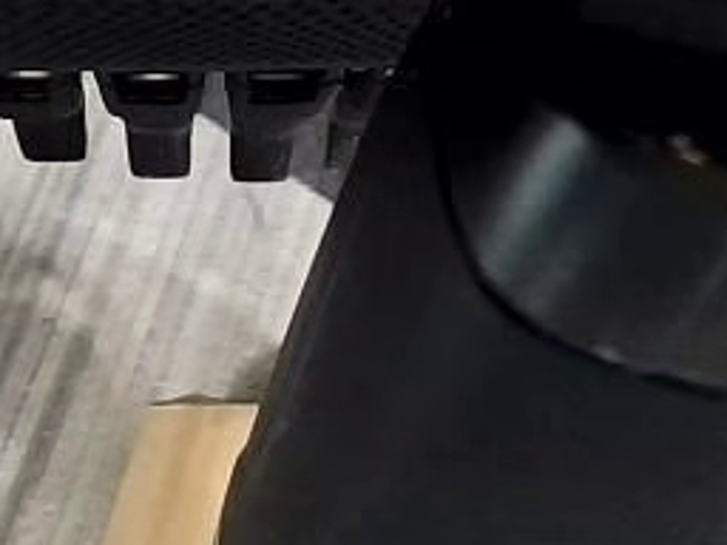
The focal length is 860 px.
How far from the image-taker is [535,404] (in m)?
0.067

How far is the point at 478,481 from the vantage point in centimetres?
7.0

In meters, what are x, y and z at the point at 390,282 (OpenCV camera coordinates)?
(0.002, 0.001, 0.066)

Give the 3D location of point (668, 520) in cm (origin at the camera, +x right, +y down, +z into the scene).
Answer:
(2.3, 1.9, 7.2)

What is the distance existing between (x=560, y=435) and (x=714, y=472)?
0.039ft

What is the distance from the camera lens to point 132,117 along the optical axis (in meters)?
0.148

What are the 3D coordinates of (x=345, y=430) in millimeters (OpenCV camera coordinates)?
(-2, 13, 70)

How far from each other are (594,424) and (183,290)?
591 millimetres

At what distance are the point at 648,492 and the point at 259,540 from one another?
3.2cm

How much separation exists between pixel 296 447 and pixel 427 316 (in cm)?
1.7

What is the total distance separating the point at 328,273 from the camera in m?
0.072

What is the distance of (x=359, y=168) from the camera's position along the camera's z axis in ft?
0.227

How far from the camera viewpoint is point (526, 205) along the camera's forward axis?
2.42 inches

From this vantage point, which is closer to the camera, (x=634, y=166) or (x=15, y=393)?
(x=634, y=166)

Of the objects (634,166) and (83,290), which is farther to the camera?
(83,290)

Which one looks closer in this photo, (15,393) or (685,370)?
(685,370)

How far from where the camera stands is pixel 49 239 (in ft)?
1.899

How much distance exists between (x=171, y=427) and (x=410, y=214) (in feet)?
1.823

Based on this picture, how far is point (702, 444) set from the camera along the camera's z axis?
0.069 m

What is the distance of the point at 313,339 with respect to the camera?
72 mm

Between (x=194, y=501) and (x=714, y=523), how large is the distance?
19.82 inches
